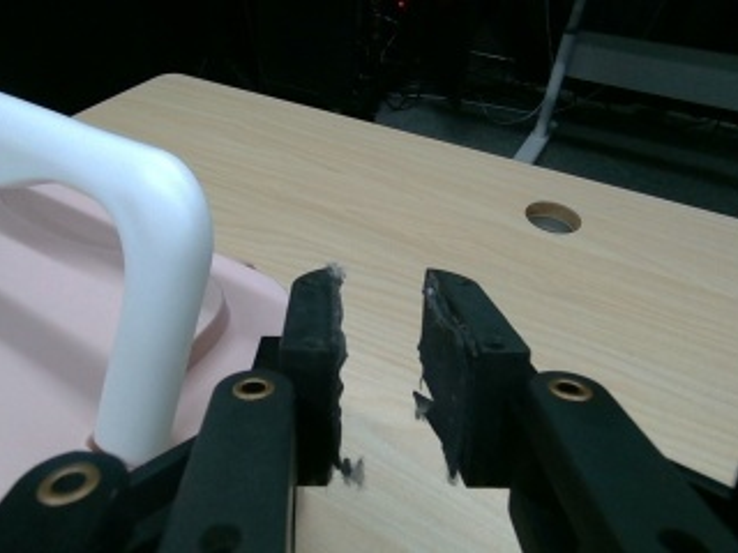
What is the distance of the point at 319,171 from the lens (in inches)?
19.94

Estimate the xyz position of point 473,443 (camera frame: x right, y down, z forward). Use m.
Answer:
(0.016, 0.026, 0.080)

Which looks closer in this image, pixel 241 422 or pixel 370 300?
pixel 241 422

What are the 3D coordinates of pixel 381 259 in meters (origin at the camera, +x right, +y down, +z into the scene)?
(0.010, -0.014, 0.414)

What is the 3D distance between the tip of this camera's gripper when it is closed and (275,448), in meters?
0.057

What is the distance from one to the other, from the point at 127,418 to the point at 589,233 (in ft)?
1.405

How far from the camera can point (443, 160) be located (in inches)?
21.15

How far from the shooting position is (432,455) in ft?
0.955

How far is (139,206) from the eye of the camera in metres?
0.108

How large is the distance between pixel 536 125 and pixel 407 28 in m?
0.660

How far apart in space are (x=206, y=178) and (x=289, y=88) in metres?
1.376

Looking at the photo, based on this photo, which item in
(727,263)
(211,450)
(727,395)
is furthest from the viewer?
(727,263)

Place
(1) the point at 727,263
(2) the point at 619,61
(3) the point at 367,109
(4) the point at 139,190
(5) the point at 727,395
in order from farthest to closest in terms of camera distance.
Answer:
(3) the point at 367,109
(2) the point at 619,61
(1) the point at 727,263
(5) the point at 727,395
(4) the point at 139,190

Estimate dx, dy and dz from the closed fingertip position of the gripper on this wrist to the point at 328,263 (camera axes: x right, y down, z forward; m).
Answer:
(-0.034, -0.017, 0.292)

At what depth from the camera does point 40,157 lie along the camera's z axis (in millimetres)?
119

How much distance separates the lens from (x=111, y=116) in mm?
574

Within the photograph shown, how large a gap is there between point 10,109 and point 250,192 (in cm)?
35.1

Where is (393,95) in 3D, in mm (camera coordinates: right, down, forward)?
(99, -764, 2124)

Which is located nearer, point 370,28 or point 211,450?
point 211,450

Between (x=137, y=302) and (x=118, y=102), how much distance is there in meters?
0.599

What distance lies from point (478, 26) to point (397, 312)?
2056 millimetres

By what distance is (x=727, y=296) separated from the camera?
1.332ft

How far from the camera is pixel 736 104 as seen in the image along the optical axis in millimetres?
1602

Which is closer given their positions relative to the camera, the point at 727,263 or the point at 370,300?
the point at 370,300

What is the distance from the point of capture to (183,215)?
10.8cm

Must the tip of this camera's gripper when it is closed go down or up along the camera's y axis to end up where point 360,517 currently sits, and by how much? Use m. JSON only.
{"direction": "down", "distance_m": 0.120}

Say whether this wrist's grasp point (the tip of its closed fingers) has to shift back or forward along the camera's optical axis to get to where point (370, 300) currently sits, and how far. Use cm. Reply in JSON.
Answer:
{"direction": "forward", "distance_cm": 26.5}
